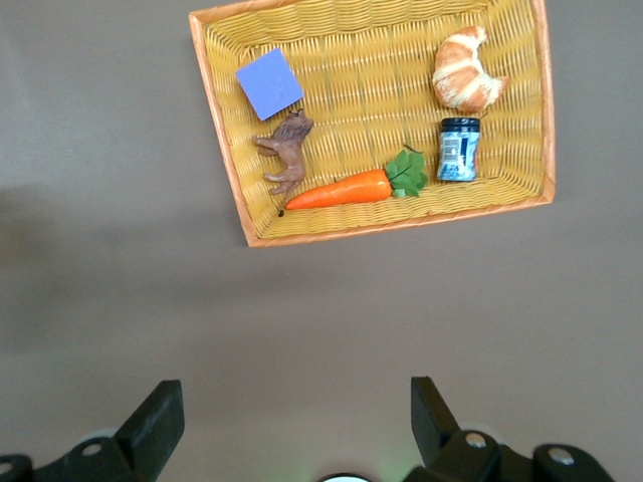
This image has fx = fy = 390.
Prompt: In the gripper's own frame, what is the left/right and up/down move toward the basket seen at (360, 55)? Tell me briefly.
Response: The gripper should go 60 millimetres right and 259 millimetres up.

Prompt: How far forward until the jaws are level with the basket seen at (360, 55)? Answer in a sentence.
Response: Only counting the approach direction, the basket seen at (360, 55) is forward of the fingertip plane by 363 millimetres.

